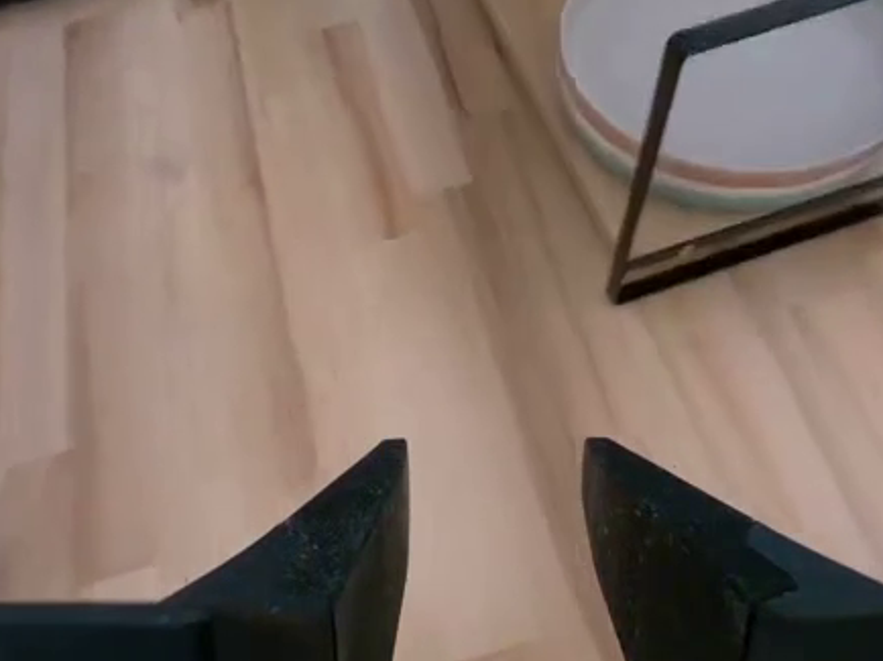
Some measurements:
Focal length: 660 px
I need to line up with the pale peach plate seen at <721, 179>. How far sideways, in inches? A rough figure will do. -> right: 5
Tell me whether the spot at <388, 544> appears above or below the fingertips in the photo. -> below
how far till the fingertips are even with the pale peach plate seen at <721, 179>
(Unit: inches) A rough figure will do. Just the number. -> 9
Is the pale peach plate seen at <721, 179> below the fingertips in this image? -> no
